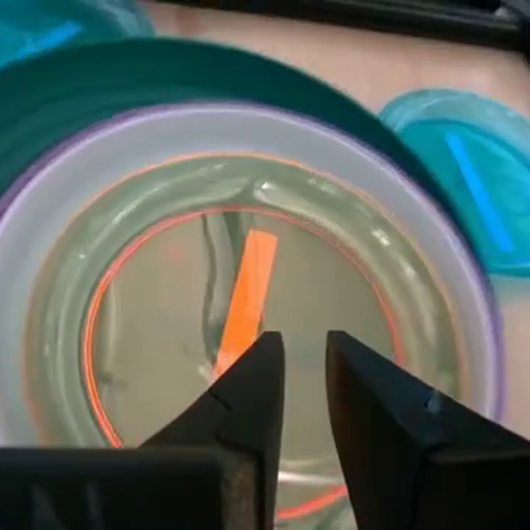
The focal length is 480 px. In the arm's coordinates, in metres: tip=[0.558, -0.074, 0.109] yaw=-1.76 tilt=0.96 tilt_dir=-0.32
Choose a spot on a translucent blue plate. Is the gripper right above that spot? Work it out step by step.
Translucent blue plate: at (513, 181)
Going straight down, the gripper lands at: (232, 458)
Gap right in the picture ≈ 0.190 m
Gap up in the picture ≈ 0.187 m
Picture right, in the arm's axes = (cos(yaw), sin(yaw)) = (cos(-1.76), sin(-1.76)) = (-0.188, -0.982)
Picture up, in the arm's axes = (-sin(yaw), cos(yaw)) = (0.982, -0.188)
Move = gap right · picture right + gap up · picture up = 0.190 · (-0.188, -0.982) + 0.187 · (0.982, -0.188) = (0.148, -0.222) m
New position = tip + move = (0.558, -0.074) + (0.148, -0.222) = (0.706, -0.296) m
Length of the move = √(0.148² + (-0.222)²) = 0.267 m
Lined up (within 0.02 m)? 0.267 ≥ 0.02, so no
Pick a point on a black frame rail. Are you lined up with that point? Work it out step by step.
Black frame rail: at (526, 31)
Going straight down, the gripper lands at: (232, 458)
Gap right in the picture ≈ 0.242 m
Gap up in the picture ≈ 0.350 m
Picture right, in the arm's axes = (cos(yaw), sin(yaw)) = (cos(-1.76), sin(-1.76)) = (-0.188, -0.982)
Picture up, in the arm's axes = (-sin(yaw), cos(yaw)) = (0.982, -0.188)
Move = gap right · picture right + gap up · picture up = 0.242 · (-0.188, -0.982) + 0.350 · (0.982, -0.188) = (0.298, -0.303) m
New position = tip + move = (0.558, -0.074) + (0.298, -0.303) = (0.856, -0.377) m
Length of the move = √(0.298² + (-0.303)²) = 0.425 m
Lined up (within 0.02 m)? 0.425 ≥ 0.02, so no
